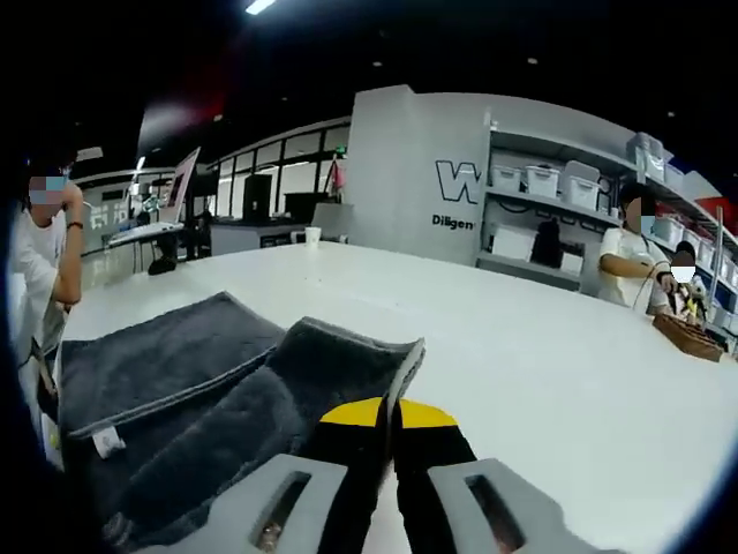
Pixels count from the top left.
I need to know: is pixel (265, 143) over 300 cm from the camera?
yes

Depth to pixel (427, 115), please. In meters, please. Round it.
2.32 m

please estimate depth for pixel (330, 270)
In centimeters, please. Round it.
68 cm

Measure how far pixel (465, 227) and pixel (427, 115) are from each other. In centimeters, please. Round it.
143 cm

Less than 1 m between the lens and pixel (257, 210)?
no

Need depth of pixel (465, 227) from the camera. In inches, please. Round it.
98 in

